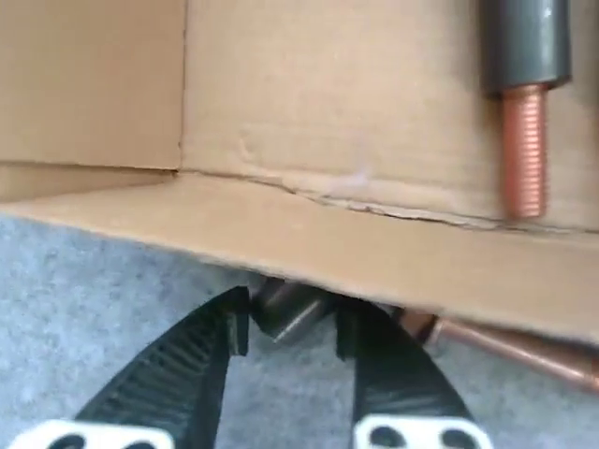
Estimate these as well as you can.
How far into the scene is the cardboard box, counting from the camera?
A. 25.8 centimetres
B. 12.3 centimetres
B.
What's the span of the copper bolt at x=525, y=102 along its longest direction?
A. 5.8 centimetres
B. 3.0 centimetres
B.
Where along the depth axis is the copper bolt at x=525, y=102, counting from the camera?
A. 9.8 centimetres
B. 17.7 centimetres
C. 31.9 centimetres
A.
